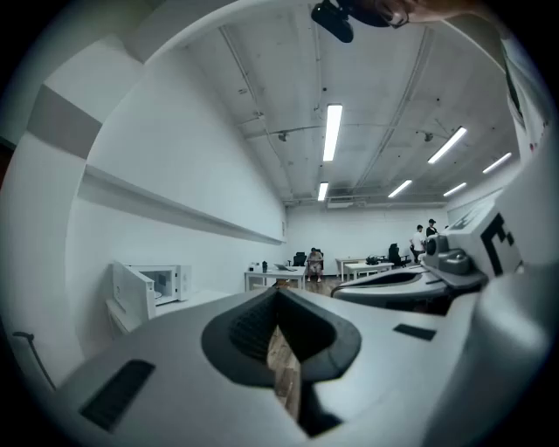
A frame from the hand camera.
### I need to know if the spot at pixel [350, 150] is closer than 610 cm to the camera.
yes

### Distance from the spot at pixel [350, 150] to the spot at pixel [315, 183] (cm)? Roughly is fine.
The distance is about 155 cm.

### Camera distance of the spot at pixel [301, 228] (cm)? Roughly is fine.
Roughly 514 cm.

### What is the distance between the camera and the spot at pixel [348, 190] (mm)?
Estimated at 4412 mm.

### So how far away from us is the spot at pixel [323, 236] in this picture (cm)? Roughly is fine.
The spot at pixel [323, 236] sits about 487 cm away.

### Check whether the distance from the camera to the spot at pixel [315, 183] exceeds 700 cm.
no

